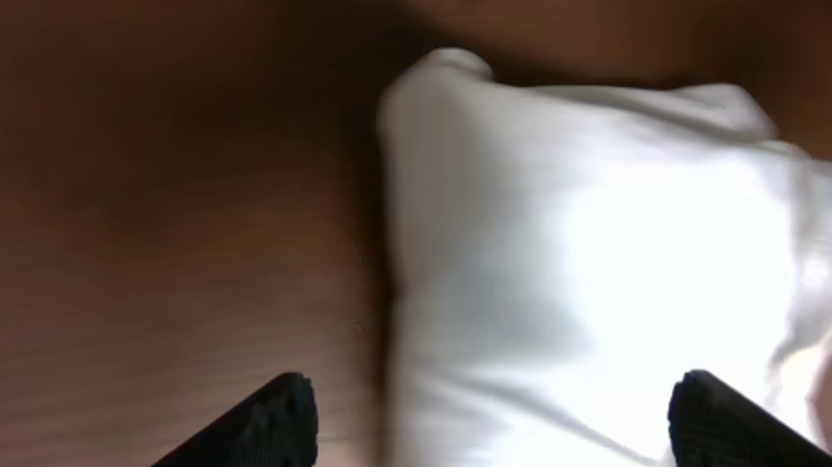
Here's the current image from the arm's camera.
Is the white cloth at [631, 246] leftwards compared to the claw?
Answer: No
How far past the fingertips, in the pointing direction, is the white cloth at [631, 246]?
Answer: 7.9 cm
